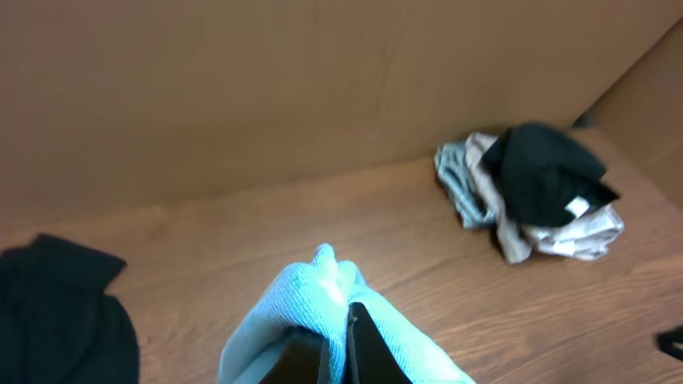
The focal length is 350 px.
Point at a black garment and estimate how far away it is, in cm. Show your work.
Pixel: (546, 171)
Edge pixels: (524, 125), (570, 220)
Size in the image = √((570 − 524)² + (220 − 125)²) = 106 px
Actual size ≈ 19.4 cm
Depth = focal length × actual size / size in the image = 350 × 19.4 / 106 = 64.1 cm
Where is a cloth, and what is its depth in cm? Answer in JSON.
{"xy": [477, 217], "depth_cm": 68.4}
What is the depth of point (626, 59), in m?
0.750
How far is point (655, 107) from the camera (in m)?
0.803
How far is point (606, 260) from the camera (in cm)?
70.7
